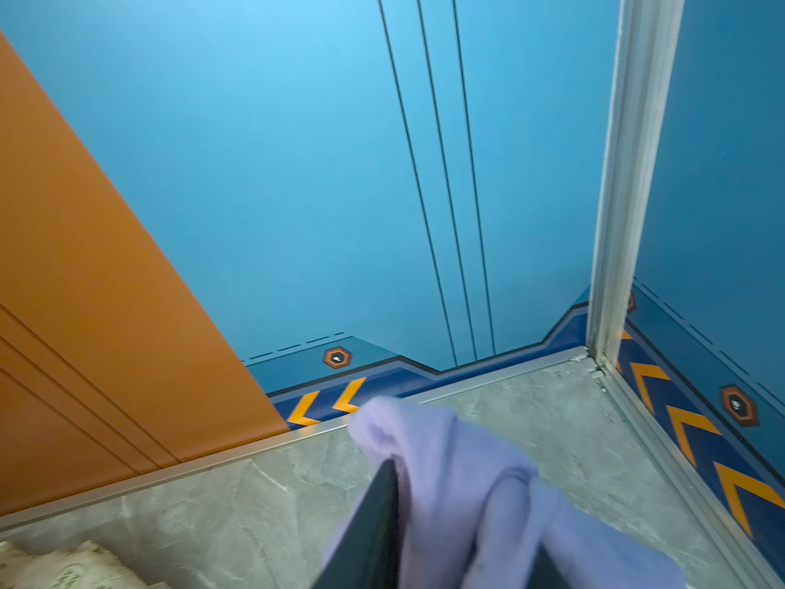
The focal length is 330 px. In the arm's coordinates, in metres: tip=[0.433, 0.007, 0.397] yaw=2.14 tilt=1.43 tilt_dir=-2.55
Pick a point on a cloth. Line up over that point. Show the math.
Cloth: at (454, 485)
Where the gripper would land: below the picture
Error right in the picture ≈ 0.006 m
Error up in the picture ≈ -0.007 m, ignoring height (the point only appears above the landing spot because of the viewpoint)
Picture right, in the arm's axes = (cos(yaw), sin(yaw)) = (cos(2.14), sin(2.14)) = (-0.539, 0.842)
Picture up, in the arm's axes = (-sin(yaw), cos(yaw)) = (-0.842, -0.539)
Move = error right × picture right + error up × picture up = 0.006 × (-0.539, 0.842) + (-0.007) × (-0.842, -0.539) = (0.003, 0.009) m
New position = tip + move = (0.433, 0.007) + (0.003, 0.009) = (0.436, 0.016) m
Distance to move = √(0.003² + 0.009²) = 0.009 m
Lined up before the move (within 0.02 m)? 0.009 < 0.02, so yes
